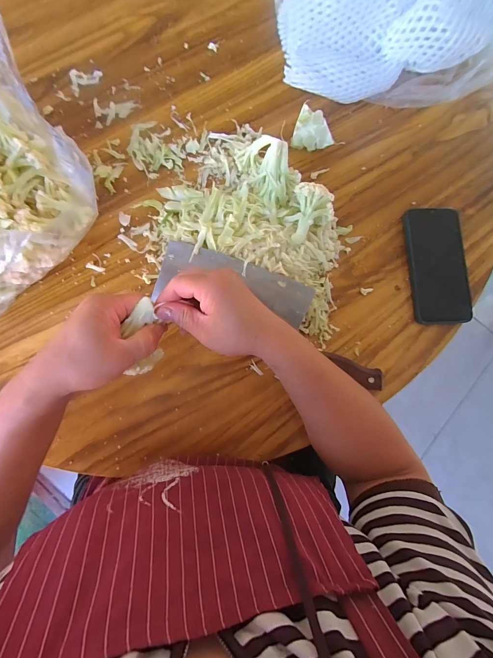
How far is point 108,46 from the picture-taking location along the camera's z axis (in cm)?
43.2

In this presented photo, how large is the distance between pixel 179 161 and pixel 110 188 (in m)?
0.10

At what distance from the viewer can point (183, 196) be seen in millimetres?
395

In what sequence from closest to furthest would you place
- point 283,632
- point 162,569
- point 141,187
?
point 283,632, point 162,569, point 141,187

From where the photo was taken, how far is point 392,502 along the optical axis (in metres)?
0.27

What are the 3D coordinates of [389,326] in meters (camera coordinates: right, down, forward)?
(0.188, -0.003, 0.390)

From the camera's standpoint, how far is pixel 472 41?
35.5 centimetres

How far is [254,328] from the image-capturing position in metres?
0.27

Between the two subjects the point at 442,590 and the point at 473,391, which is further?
the point at 473,391

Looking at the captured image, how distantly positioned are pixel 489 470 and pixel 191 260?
996 millimetres

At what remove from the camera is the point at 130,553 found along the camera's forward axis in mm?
199

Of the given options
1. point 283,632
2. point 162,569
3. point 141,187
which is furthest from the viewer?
point 141,187

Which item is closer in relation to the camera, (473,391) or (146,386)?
(146,386)

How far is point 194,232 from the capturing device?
381 millimetres

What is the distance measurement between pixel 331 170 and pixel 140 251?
0.29m

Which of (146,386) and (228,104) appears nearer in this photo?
(146,386)

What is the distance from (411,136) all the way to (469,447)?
0.88 meters

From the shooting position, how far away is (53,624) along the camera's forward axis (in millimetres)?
164

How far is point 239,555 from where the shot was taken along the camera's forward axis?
21.1cm

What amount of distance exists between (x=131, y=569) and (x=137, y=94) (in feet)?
1.80

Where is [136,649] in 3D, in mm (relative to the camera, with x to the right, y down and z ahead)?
(-58, 168, 156)

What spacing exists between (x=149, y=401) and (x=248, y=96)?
45.2 centimetres

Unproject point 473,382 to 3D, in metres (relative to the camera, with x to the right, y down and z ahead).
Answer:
(0.702, 0.164, 0.916)
